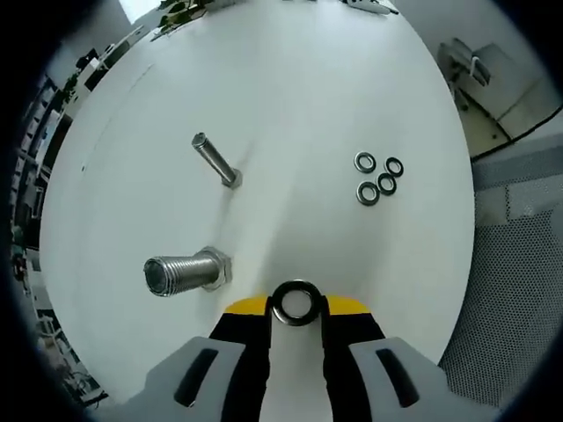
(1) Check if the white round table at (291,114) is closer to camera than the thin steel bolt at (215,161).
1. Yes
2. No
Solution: 2
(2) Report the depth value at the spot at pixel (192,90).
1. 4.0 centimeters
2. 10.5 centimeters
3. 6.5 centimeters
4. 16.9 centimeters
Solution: 4
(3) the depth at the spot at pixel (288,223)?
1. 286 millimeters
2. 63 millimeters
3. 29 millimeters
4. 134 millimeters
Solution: 4
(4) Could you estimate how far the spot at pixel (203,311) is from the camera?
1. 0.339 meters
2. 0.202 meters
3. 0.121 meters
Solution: 3
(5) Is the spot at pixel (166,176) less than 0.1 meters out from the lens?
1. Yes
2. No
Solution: 2
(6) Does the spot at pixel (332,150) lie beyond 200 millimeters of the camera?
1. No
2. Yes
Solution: 1
